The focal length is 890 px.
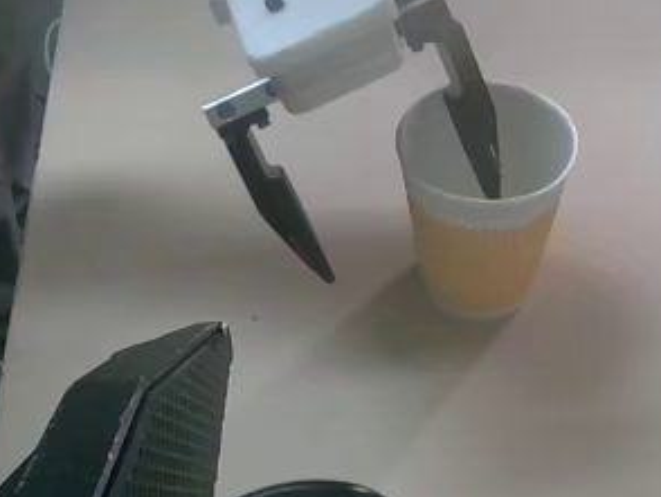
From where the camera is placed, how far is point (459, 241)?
1.152 ft

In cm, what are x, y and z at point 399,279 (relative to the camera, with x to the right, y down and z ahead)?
(3.2, 1.5, 40.7)

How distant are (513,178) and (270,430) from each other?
0.147m

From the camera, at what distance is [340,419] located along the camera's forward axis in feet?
1.197

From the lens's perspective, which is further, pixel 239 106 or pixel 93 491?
pixel 239 106

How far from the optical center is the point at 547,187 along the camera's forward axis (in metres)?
0.330

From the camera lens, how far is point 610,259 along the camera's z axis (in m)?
0.406

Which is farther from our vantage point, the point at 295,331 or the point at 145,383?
the point at 295,331

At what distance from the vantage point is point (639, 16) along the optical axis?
528 millimetres

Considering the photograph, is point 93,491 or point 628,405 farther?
point 628,405

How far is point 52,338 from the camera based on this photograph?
1.317ft

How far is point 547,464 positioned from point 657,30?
0.297 meters

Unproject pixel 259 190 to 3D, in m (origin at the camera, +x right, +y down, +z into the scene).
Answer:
(-0.026, -0.022, 0.344)

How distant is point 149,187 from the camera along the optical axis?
0.460 m

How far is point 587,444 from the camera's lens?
34.6 centimetres

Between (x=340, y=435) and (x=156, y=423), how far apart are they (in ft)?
0.951

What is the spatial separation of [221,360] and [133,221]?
1.172 ft

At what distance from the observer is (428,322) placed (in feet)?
1.284

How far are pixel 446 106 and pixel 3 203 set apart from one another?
869mm

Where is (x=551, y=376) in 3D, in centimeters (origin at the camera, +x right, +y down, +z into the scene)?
(9.3, 5.4, 36.9)

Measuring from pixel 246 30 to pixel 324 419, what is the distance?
0.550ft
